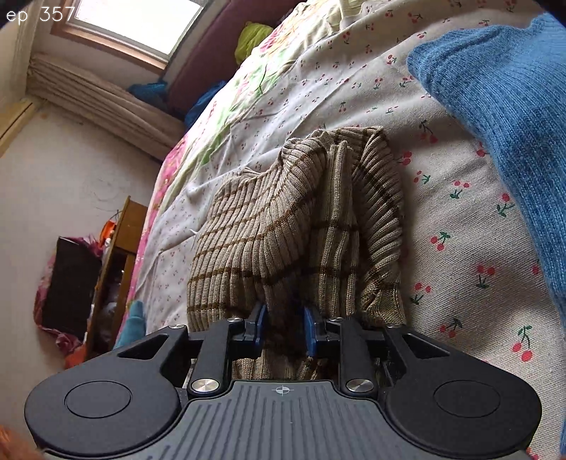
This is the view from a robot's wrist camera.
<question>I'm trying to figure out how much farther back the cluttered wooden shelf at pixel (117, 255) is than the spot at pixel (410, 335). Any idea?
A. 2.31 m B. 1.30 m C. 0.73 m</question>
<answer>B</answer>
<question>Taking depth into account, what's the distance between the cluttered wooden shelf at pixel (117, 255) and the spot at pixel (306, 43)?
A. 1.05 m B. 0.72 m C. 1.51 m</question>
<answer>C</answer>
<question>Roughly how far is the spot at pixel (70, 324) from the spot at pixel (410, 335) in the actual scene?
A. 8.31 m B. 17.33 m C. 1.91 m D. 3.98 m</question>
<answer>C</answer>
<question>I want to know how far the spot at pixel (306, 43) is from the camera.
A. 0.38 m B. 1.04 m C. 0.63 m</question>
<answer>A</answer>
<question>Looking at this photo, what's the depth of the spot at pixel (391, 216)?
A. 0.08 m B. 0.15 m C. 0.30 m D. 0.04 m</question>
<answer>B</answer>
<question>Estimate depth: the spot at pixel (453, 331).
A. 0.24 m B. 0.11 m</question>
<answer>B</answer>
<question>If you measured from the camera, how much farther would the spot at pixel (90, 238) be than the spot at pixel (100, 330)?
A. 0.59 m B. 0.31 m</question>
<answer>B</answer>
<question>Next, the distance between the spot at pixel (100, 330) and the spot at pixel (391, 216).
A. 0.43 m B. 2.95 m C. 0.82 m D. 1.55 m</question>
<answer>D</answer>
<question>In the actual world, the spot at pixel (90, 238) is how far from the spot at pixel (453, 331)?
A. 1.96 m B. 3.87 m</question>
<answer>A</answer>
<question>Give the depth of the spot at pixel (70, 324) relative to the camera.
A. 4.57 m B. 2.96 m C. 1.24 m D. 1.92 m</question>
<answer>C</answer>
